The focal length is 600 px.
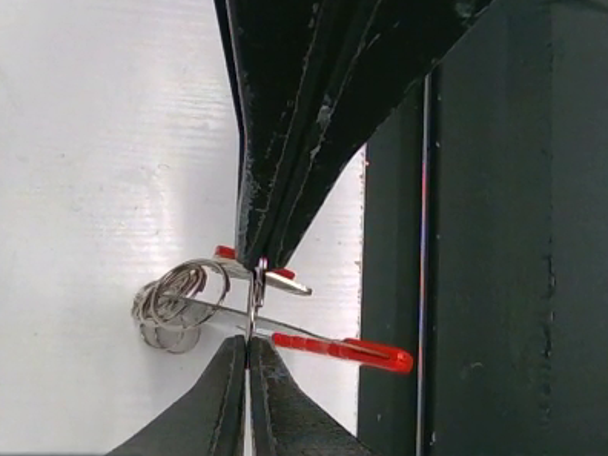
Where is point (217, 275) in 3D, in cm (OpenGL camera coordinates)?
(-4.3, -2.4, -29.5)

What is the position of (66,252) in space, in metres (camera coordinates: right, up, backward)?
(-0.116, -0.012, -0.286)

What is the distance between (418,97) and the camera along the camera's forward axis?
1.097ft

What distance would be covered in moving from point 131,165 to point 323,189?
0.201 metres

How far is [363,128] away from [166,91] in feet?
0.723

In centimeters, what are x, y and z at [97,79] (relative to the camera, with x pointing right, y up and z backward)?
(-10.4, 7.5, -30.2)

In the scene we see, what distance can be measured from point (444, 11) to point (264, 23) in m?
0.026

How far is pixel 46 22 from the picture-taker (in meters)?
0.302

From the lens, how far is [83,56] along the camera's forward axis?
0.303m

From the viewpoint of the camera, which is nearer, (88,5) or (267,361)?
(267,361)

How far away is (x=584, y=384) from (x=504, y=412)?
0.045 m

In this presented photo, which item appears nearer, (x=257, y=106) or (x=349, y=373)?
(x=257, y=106)

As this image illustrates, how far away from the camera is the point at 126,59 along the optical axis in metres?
0.306

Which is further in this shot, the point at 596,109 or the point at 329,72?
the point at 596,109

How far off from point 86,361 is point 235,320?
7.5 centimetres

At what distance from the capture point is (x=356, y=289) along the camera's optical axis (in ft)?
1.013

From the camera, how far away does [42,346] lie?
0.277 m

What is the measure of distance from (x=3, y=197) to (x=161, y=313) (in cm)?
9.6

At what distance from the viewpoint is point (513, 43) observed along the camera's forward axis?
1.121 ft

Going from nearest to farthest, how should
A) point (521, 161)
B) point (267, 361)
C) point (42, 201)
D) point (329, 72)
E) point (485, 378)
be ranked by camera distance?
point (329, 72), point (267, 361), point (42, 201), point (485, 378), point (521, 161)

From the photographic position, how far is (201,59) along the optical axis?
1.025 ft

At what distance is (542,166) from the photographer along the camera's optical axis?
1.091 feet

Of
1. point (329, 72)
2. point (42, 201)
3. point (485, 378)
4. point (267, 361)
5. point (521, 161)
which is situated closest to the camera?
point (329, 72)
